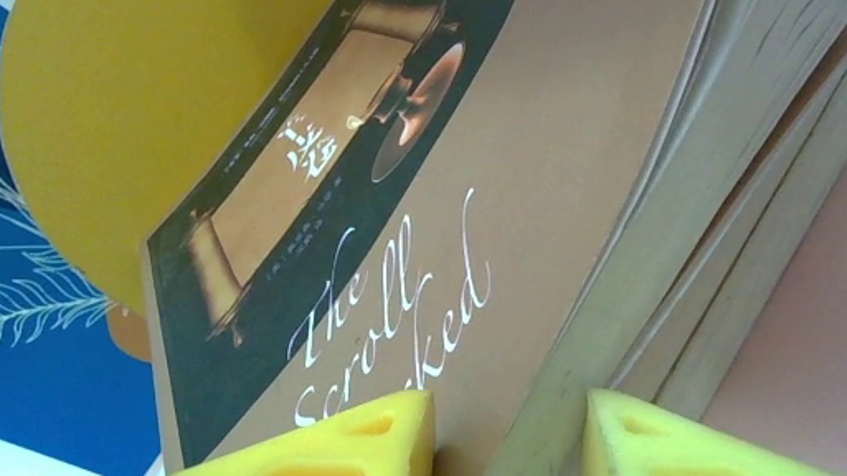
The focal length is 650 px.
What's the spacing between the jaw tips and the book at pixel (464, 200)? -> I'd put it at 4 centimeters.
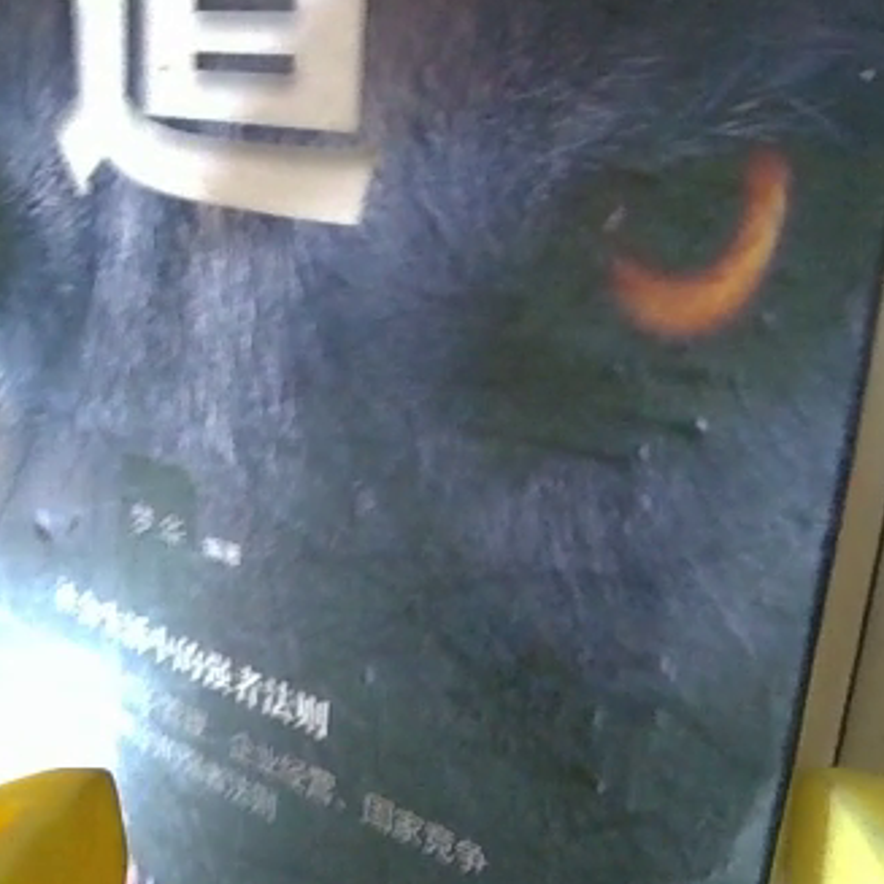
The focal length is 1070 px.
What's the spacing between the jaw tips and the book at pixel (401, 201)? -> I'd put it at 6 centimeters.
